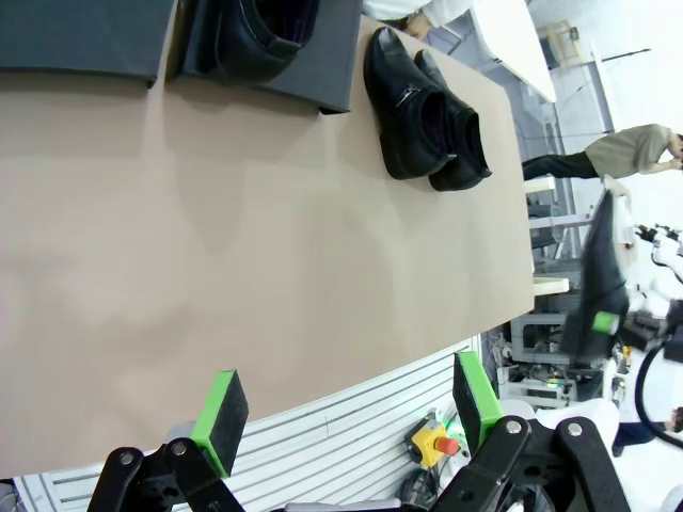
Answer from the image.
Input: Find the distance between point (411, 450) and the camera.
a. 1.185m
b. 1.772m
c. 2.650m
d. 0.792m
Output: d.
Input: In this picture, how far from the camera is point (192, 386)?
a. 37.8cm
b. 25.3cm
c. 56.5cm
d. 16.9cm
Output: a.
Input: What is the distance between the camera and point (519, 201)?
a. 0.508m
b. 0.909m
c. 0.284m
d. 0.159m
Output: b.
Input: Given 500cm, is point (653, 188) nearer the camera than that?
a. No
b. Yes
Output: b.
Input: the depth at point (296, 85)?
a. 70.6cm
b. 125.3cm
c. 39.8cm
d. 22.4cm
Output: c.
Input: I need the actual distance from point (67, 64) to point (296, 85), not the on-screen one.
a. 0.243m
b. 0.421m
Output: a.
